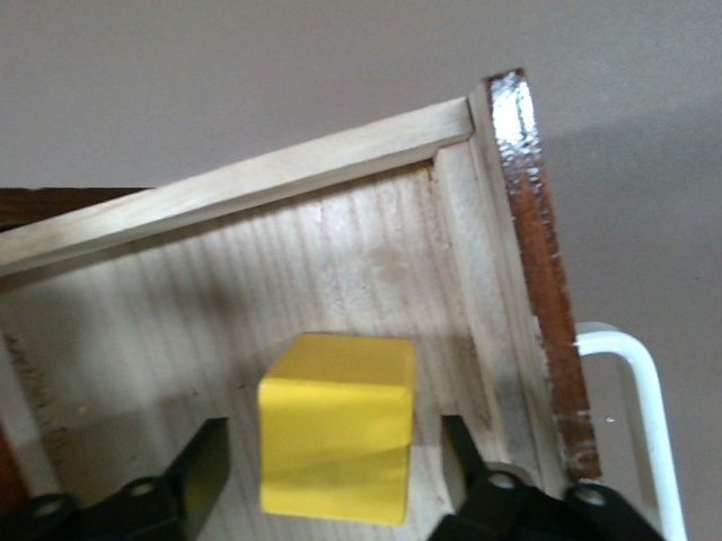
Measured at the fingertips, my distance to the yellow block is 0.027 m.
